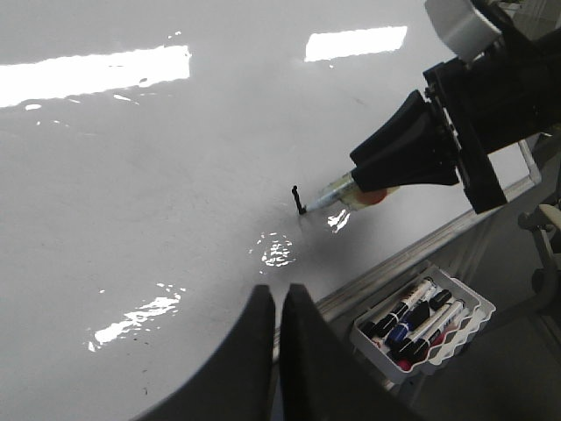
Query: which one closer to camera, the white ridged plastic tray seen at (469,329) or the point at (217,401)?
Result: the point at (217,401)
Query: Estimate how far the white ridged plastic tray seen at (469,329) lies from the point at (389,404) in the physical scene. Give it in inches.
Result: 25 in
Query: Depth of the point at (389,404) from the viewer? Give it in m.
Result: 0.06 m
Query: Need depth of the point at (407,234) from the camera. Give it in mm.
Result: 447 mm
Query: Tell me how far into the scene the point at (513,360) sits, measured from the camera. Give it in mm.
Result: 1432 mm
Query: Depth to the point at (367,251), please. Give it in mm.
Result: 409 mm
